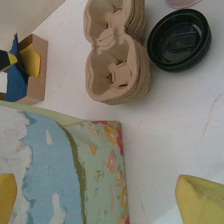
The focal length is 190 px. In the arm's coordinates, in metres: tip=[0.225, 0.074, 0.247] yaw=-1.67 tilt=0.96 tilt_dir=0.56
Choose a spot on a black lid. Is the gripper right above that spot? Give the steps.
Black lid: at (178, 33)
Where the gripper would land: (205, 169)
Gap right in the picture ≈ -0.007 m
Gap up in the picture ≈ 0.209 m
Picture right, in the arm's axes = (cos(yaw), sin(yaw)) = (cos(-1.67), sin(-1.67)) = (-0.099, -0.995)
Picture up, in the arm's axes = (-sin(yaw), cos(yaw)) = (0.995, -0.099)
Move = gap right × picture right + gap up × picture up = -0.007 × (-0.099, -0.995) + 0.209 × (0.995, -0.099) = (0.209, -0.014) m
Goal = tip + move = (0.225, 0.074) + (0.209, -0.014) = (0.434, 0.060) m
Length of the move = √(0.209² + (-0.014)²) = 0.209 m
Lined up (within 0.02 m)? 0.209 ≥ 0.02, so no
